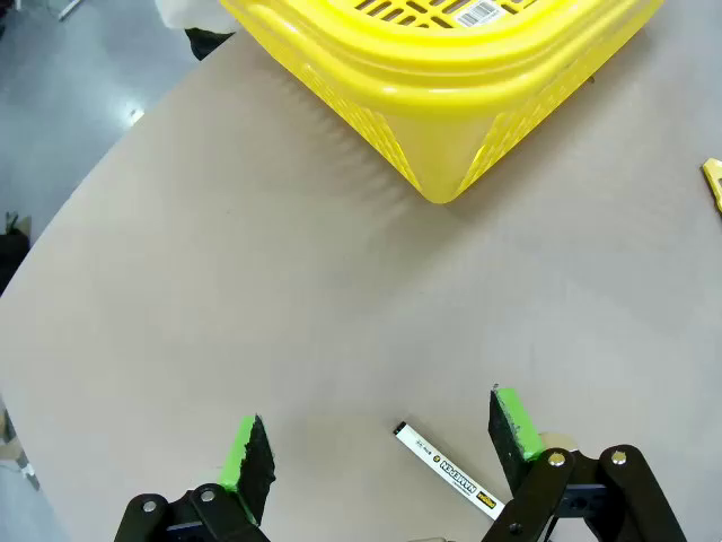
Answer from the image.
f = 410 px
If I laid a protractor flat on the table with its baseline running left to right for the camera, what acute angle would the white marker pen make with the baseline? 41 degrees.
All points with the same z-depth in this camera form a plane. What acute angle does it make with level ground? 13 degrees.
